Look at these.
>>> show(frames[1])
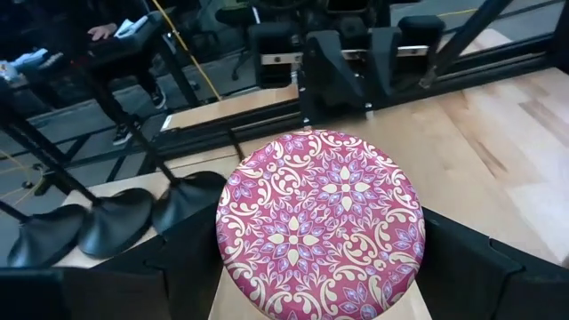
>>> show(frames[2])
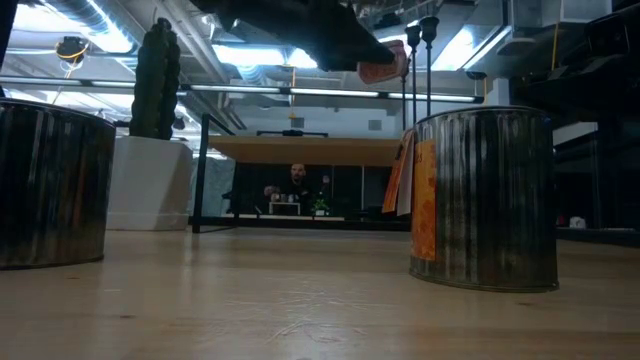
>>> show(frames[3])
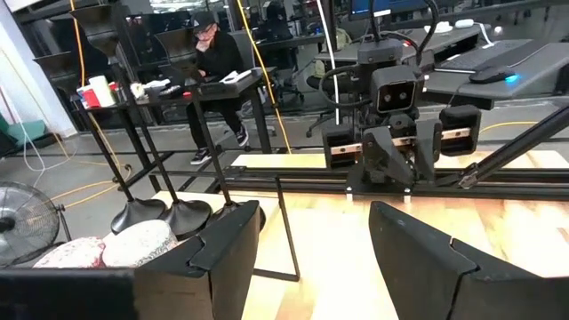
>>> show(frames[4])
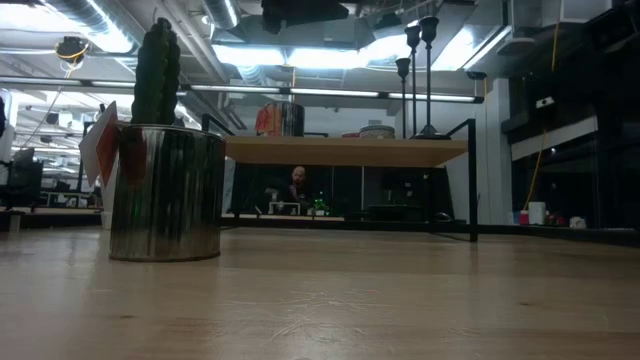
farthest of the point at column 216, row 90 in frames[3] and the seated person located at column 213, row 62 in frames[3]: seated person located at column 213, row 62 in frames[3]
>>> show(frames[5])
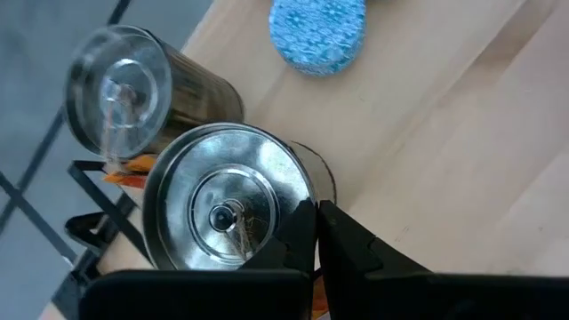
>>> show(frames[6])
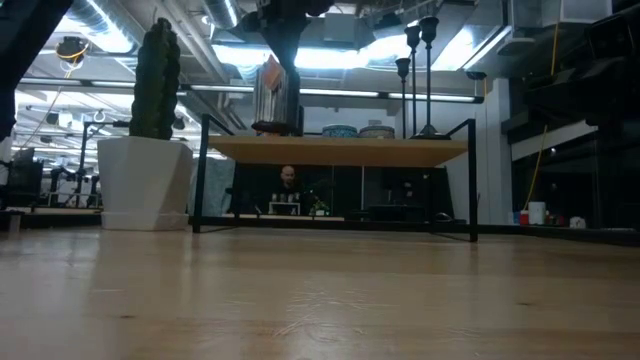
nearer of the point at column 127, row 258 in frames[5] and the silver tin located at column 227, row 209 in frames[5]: silver tin located at column 227, row 209 in frames[5]
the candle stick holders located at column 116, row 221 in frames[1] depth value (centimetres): 23.1
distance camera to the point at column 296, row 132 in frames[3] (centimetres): 318.1
